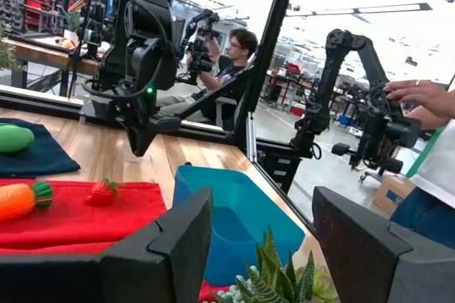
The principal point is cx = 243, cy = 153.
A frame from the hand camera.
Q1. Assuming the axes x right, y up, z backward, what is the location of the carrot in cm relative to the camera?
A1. (-26.3, -5.4, -30.3)

